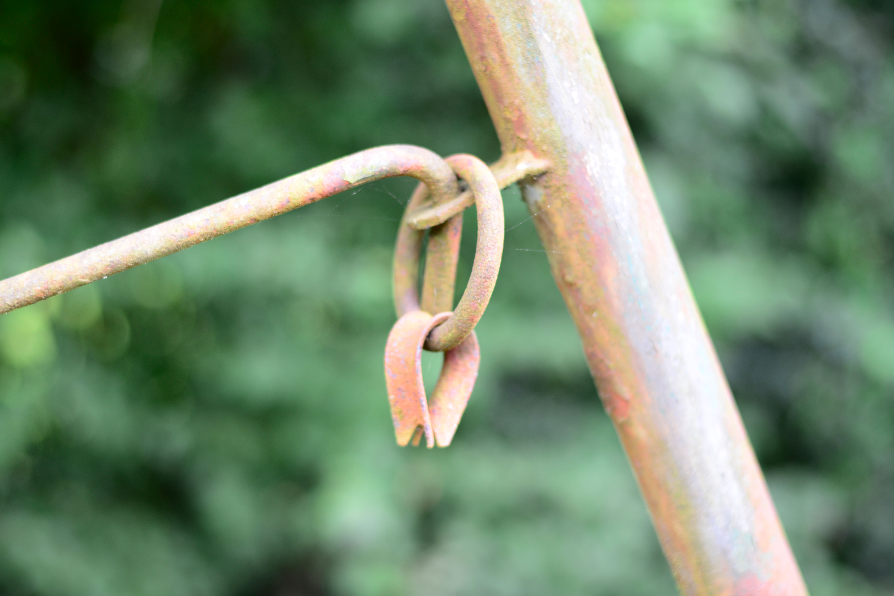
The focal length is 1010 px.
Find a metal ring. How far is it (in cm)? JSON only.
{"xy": [478, 268], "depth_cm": 27.2}
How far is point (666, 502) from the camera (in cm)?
30.9
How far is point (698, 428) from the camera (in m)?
0.30
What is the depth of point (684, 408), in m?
0.30
